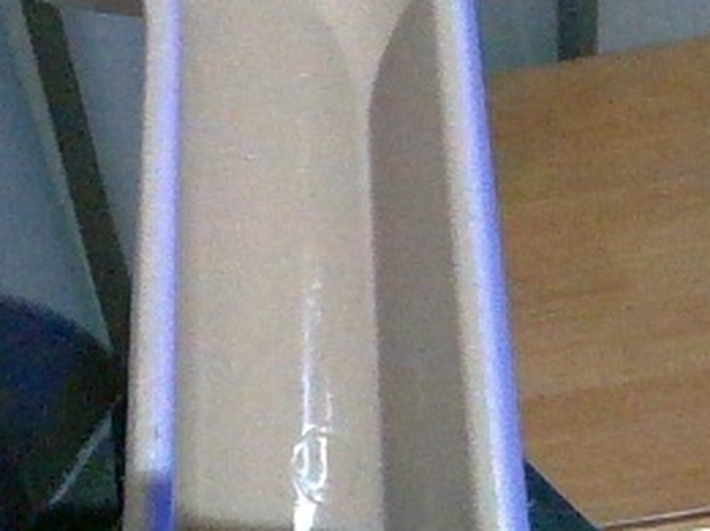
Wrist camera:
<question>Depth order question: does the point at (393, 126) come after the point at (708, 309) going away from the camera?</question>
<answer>No</answer>
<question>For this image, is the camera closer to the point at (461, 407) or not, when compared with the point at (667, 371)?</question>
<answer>Yes</answer>
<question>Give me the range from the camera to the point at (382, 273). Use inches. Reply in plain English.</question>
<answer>From where the picture was taken, the point at (382, 273) is about 4.1 in away.</answer>
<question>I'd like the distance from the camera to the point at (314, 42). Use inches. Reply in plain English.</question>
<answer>From where the picture was taken, the point at (314, 42) is about 4.6 in away.</answer>
